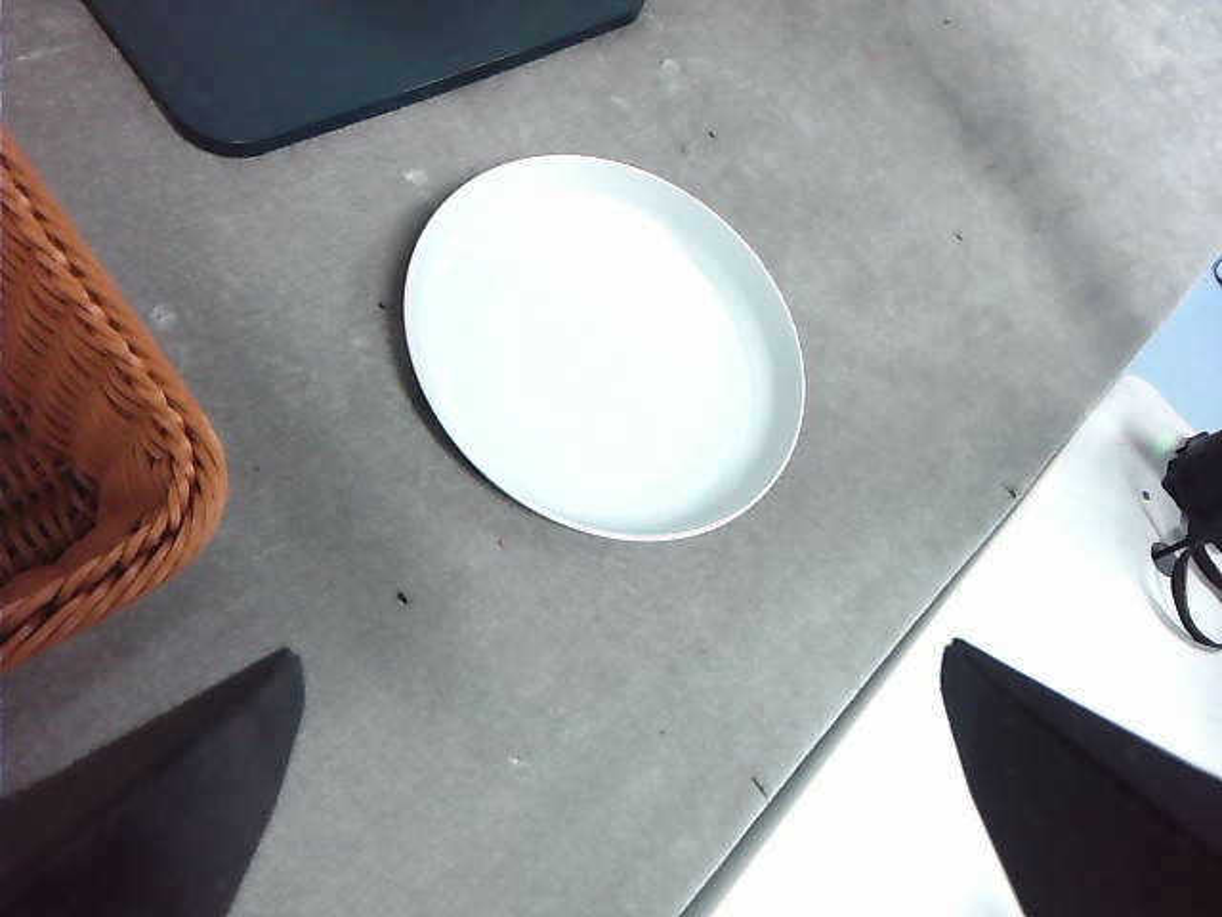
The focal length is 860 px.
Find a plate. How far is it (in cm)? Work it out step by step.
Position in the image: (604, 348)
Edge pixels: (451, 195), (756, 501)
Span in the image = √((756 − 451)² + (501 − 195)²) = 432 px
Actual span ≈ 18.8 cm
Depth = focal length × actual span ÷ span in the image = 860 × 18.8 ÷ 432 = 37.4 cm
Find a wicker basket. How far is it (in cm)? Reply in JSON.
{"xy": [111, 459], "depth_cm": 26.7}
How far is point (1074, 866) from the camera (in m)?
0.09
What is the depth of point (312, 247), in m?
0.36
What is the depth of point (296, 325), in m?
0.34
